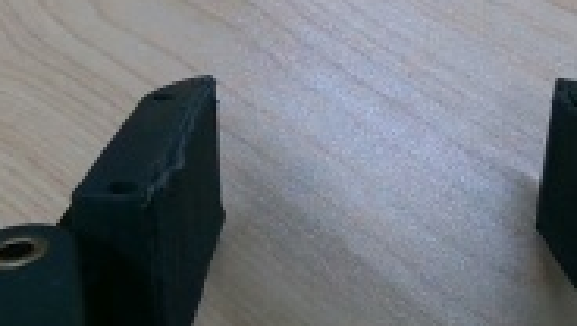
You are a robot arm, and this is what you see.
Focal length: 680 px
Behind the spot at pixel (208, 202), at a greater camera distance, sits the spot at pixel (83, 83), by 3.7 cm.
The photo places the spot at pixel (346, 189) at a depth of 11.2 cm.
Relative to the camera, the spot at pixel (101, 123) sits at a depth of 12.4 cm.
